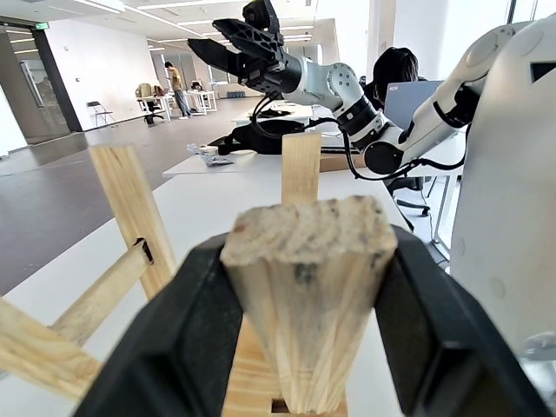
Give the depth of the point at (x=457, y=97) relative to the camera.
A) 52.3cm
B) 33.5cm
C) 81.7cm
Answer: B)
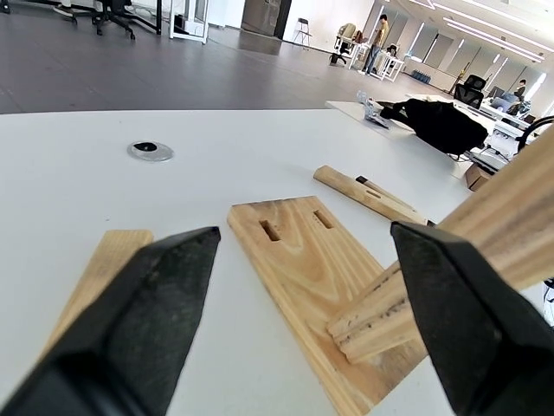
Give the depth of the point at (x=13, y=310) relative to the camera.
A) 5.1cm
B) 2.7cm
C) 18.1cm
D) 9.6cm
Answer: C)
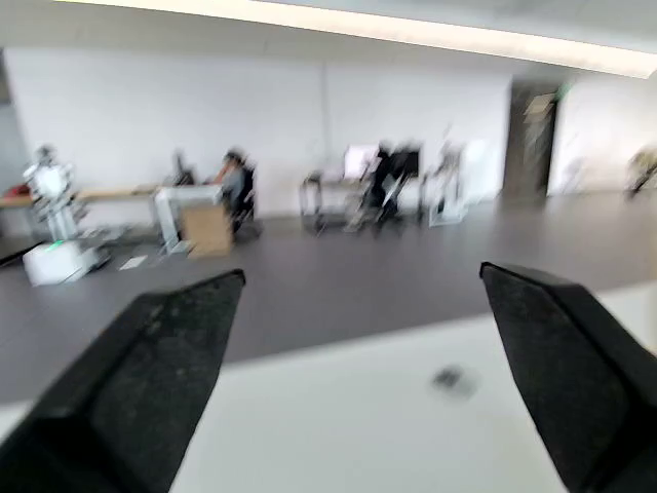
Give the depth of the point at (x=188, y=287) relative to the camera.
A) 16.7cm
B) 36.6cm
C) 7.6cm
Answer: C)
